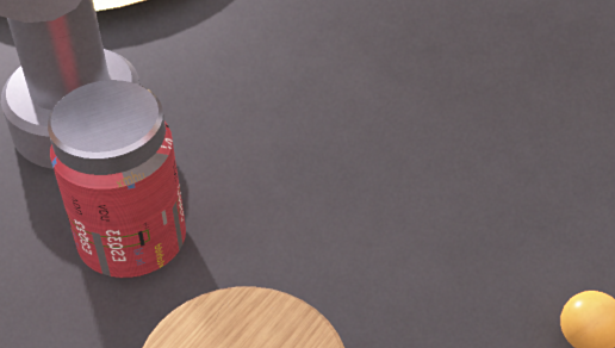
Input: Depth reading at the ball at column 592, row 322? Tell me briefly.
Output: It's 433 mm away.
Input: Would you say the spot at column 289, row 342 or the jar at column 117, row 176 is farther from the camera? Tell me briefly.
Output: The jar at column 117, row 176 is the more distant one.
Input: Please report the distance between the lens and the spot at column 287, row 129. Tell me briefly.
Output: 566 mm.
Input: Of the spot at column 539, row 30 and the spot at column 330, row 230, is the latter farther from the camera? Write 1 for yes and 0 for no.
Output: 0
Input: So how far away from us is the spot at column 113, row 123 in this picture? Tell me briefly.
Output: Its depth is about 431 mm.
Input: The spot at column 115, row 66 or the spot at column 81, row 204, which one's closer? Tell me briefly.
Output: The spot at column 81, row 204 is in front.
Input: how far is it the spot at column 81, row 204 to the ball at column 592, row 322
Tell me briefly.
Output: 251 mm or so.
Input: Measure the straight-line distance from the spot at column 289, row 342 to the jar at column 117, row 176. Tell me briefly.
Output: They're about 155 mm apart.
